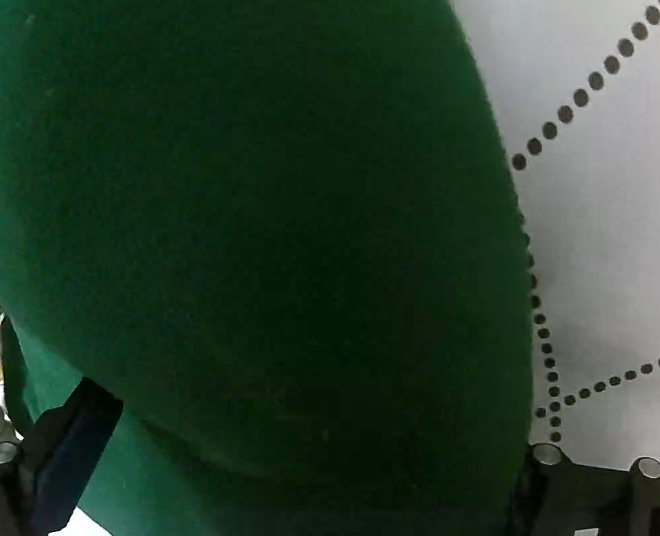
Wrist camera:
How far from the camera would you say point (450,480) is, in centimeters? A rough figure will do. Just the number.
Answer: 7
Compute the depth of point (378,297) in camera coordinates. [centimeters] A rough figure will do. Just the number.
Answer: 7
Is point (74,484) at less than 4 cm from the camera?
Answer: no
